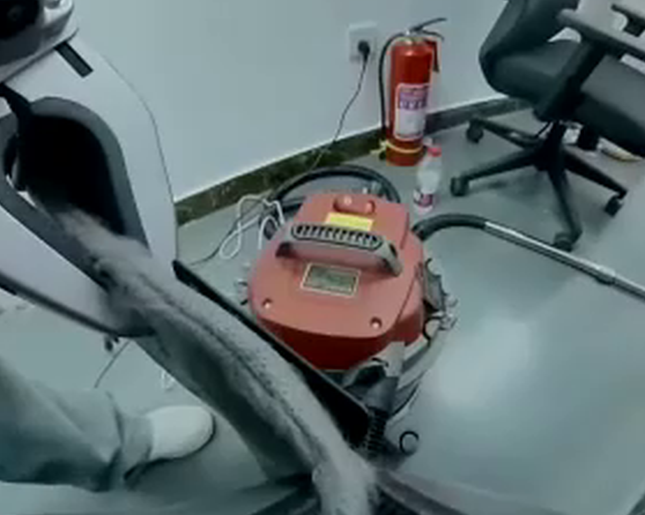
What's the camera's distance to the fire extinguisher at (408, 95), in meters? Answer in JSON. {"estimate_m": 1.06}
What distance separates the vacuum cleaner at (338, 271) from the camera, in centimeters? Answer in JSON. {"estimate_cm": 42}
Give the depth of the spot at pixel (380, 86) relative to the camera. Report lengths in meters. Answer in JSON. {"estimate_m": 1.12}
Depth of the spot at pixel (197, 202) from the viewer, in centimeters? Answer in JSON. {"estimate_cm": 111}
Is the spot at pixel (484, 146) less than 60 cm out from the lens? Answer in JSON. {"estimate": false}
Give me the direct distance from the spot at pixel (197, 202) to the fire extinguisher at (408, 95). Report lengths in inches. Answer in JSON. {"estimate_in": 30}
